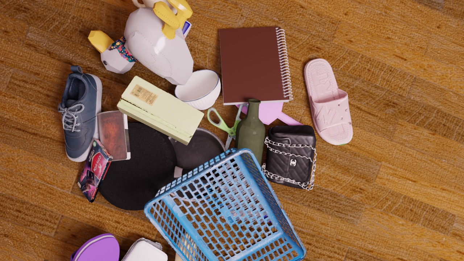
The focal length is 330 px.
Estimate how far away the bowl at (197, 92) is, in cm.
84.2
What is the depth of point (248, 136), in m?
0.785
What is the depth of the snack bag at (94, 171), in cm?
82.7
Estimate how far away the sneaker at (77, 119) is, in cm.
82.2
